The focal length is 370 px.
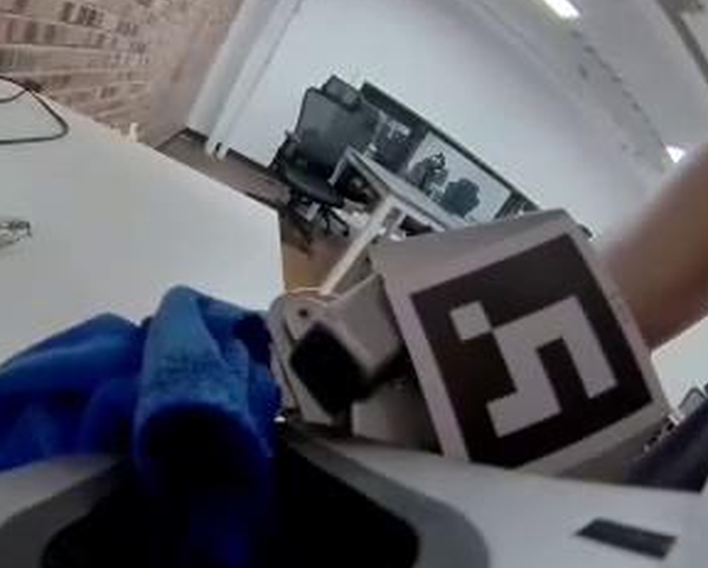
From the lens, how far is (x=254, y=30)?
9.085 feet

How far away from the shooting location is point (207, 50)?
2317mm

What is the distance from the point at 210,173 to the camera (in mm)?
2717

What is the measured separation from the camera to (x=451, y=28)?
3.180 metres

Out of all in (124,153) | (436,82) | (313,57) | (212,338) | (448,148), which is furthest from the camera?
(448,148)

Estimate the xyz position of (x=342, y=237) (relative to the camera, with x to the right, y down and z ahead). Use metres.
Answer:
(-0.091, -0.422, 3.417)

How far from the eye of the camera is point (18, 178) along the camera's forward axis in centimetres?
21.6

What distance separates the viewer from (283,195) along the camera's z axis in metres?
3.220

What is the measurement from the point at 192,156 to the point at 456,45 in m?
2.708

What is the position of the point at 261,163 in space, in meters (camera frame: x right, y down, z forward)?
(-0.858, -1.189, 3.446)

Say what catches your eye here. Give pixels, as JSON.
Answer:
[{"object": "bunched blue cloth", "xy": [138, 394]}]

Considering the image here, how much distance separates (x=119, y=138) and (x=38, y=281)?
0.335m

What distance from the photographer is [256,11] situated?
2.682 meters

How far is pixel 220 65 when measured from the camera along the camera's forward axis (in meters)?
2.837

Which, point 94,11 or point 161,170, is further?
point 94,11

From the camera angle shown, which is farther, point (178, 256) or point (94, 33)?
point (94, 33)

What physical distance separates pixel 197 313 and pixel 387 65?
376.9 centimetres

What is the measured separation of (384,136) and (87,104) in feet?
10.478
